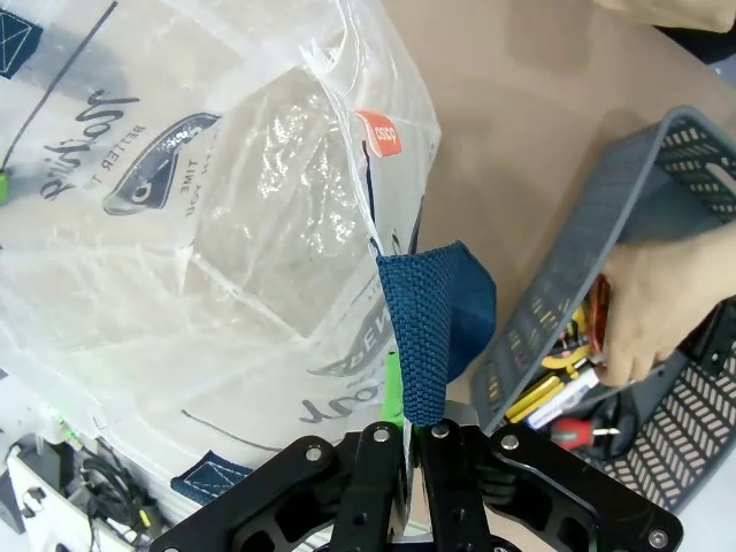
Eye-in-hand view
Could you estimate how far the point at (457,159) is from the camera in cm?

Roughly 34.2 centimeters from the viewpoint.

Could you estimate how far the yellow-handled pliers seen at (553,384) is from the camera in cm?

Roughly 33.6 centimeters from the viewpoint.

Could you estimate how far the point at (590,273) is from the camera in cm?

Roughly 22.4 centimeters from the viewpoint.

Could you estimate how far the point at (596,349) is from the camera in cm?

Roughly 31.6 centimeters from the viewpoint.

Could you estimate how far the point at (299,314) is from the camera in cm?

Roughly 38.0 centimeters from the viewpoint.

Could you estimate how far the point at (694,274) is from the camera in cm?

Roughly 21.5 centimeters from the viewpoint.

